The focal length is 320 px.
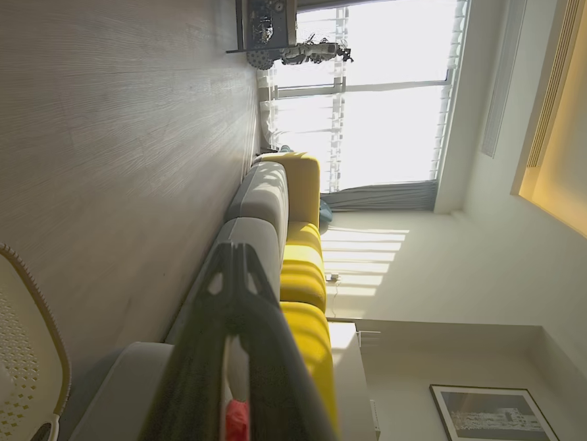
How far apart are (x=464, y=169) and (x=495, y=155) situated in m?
0.450

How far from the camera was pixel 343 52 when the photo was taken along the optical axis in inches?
123.89

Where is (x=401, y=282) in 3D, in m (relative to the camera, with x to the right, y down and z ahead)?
(0.947, 0.555, 3.065)

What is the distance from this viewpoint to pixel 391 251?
139.58 inches

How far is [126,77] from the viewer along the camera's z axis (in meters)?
0.862

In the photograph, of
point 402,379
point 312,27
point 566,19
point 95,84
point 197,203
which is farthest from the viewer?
point 312,27

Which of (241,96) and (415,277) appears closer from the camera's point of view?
(241,96)

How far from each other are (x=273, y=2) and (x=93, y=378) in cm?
344.6

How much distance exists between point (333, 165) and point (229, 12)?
237.5 centimetres

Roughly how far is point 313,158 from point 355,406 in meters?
2.080

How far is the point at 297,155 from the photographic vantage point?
3.153m

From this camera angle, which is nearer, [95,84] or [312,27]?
[95,84]

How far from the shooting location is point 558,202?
10.842ft

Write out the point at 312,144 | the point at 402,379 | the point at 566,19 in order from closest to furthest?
the point at 402,379 → the point at 566,19 → the point at 312,144

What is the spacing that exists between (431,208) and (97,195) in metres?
4.436

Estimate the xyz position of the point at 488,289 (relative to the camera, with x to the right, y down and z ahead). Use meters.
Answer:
(1.701, 0.603, 3.088)

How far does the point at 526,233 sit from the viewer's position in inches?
135.27

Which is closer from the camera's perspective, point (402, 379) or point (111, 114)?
point (111, 114)

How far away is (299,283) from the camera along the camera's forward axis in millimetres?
2333

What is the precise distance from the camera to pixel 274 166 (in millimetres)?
2860

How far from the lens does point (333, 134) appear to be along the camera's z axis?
4.072 metres

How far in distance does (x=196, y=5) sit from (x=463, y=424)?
296.8 centimetres

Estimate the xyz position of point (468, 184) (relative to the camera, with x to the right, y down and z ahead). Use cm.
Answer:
(219.8, -45.7, 442.0)
